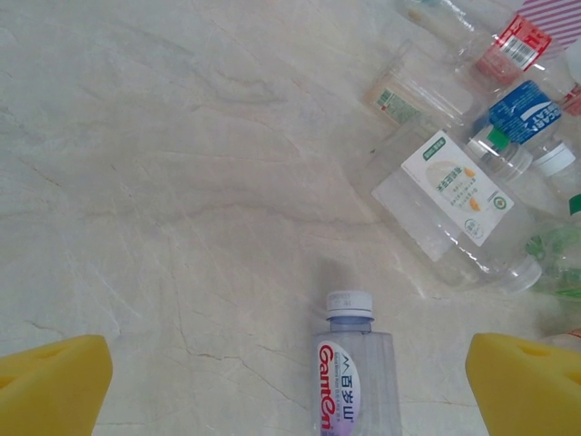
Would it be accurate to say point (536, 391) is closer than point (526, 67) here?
Yes

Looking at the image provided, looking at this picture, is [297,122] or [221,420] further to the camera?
[297,122]

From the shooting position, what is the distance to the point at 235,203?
11.49 inches

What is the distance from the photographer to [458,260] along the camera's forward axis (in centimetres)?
28.0

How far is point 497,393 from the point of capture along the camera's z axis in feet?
0.267

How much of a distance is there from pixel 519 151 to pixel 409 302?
0.174m

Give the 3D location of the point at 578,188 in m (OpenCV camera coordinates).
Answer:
(0.324, -0.034, 0.389)

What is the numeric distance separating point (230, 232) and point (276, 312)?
0.071 m

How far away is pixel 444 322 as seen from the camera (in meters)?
0.295

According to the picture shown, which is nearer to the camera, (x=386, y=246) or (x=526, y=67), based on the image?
(x=386, y=246)

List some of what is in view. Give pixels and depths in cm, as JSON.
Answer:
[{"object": "white-capped bottle", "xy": [355, 371], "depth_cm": 21.3}]

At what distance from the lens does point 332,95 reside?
1.173ft

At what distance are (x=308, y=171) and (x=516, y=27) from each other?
0.277 metres

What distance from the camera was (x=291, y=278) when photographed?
0.279 metres

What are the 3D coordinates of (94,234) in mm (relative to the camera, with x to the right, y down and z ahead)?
(-139, 11, 258)

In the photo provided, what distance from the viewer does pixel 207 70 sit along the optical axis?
334 millimetres

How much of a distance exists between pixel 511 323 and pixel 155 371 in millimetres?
294

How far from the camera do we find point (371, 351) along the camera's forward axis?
0.223 meters
